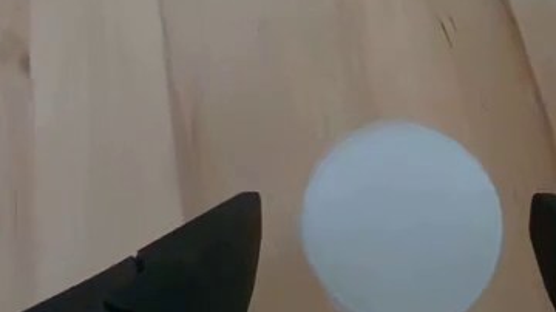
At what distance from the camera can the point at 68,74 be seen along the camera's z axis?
18.7cm

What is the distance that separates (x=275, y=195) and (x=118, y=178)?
0.053 metres

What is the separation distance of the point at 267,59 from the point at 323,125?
0.033 m

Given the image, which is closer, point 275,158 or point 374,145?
point 374,145

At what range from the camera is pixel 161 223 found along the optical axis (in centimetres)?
17.3

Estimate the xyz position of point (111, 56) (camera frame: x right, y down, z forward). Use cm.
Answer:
(-5.9, -3.6, 18.8)

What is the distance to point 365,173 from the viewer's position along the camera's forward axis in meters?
0.108

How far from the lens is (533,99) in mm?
180

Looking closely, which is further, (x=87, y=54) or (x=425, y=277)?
(x=87, y=54)

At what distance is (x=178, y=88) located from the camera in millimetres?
185

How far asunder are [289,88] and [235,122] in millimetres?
23

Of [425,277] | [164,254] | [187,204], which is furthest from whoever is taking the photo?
[187,204]

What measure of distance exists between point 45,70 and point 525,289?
0.184 metres

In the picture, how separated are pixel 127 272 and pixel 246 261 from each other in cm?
2.8

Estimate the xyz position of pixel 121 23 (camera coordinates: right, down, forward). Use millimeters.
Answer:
(-57, -49, 191)

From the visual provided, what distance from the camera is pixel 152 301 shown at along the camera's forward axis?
0.065 meters

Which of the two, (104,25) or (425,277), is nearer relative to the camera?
(425,277)

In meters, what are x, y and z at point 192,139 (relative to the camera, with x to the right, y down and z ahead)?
(-0.029, -0.006, 0.180)

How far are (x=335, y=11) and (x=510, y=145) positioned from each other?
0.084 meters

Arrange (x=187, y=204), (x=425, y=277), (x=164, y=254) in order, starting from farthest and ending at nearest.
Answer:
(x=187, y=204), (x=425, y=277), (x=164, y=254)

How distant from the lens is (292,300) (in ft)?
0.546

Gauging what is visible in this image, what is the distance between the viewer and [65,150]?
0.180 meters

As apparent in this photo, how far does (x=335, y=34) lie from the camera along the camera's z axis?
189mm
